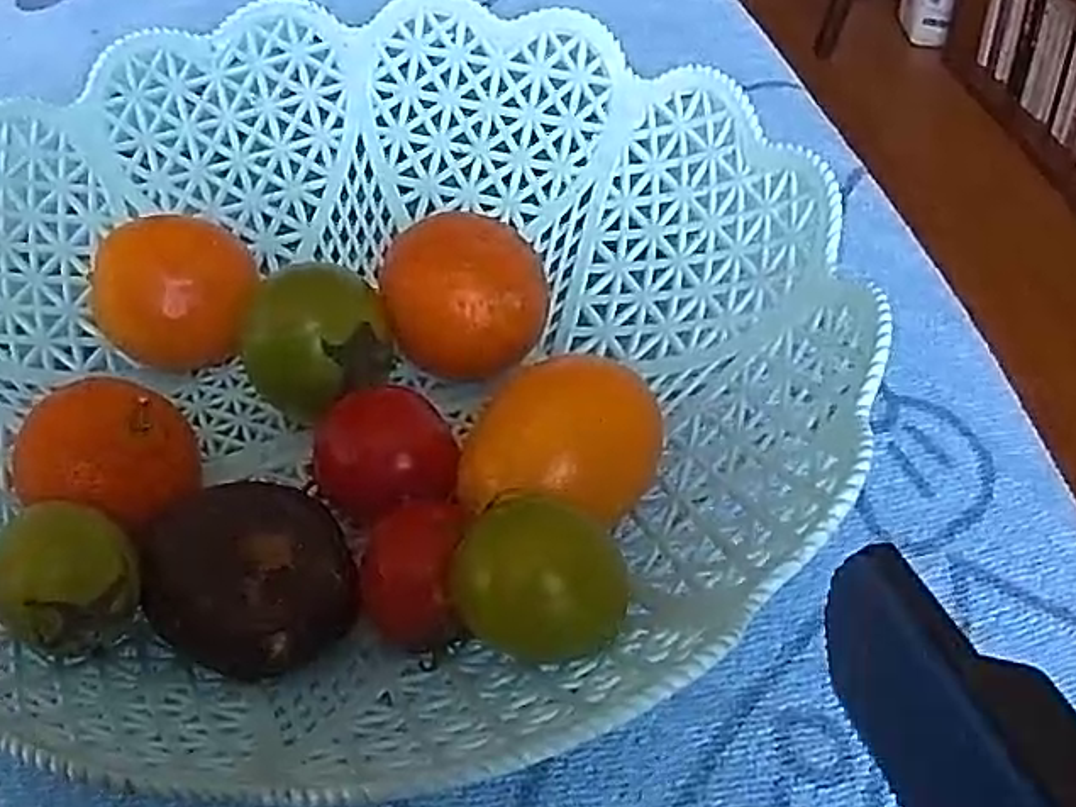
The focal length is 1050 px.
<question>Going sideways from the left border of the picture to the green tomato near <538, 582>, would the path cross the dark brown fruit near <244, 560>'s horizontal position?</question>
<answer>yes</answer>
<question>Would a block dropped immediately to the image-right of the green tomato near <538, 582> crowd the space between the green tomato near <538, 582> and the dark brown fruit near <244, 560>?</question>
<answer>no</answer>
